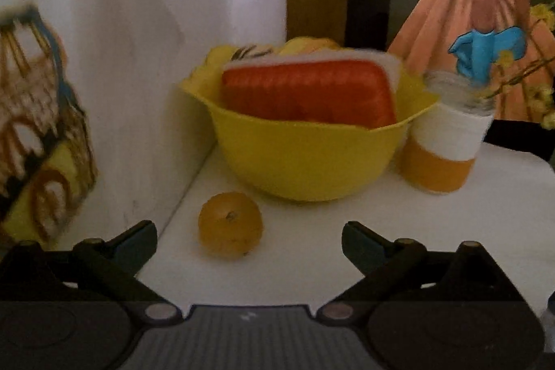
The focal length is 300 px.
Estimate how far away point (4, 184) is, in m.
0.085
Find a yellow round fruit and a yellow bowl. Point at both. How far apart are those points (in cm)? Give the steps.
Yellow round fruit: pixel (229, 220), depth ~ 20.0 cm
Yellow bowl: pixel (297, 160), depth ~ 20.4 cm
Offset in the image plane ~ 6.1 cm
Depth offset = 20.4 - 20.0 = 0.4 cm
Distance = sqrt(offset in the image plane**2 + depth offset**2) = sqrt(6.1**2 + 0.4**2) = 6.1 cm
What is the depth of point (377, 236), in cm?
11.4
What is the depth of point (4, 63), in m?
0.081
